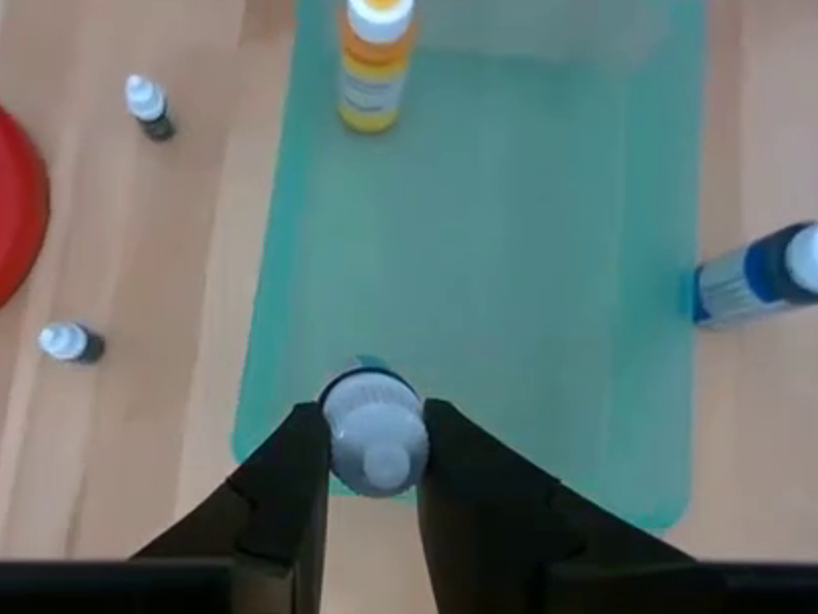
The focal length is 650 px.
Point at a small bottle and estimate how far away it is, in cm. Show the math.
Position in the image: (805, 264)
Edge pixels: (792, 226), (811, 304)
Apparent size = √((811 - 792)² + (304 - 226)²) = 80 px
Actual size ≈ 3.3 cm
Distance from the camera = focal length × actual size / apparent size = 650 × 3.3 / 80 = 26.8 cm
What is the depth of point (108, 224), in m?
0.351
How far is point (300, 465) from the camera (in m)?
0.078
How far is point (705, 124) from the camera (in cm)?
35.6
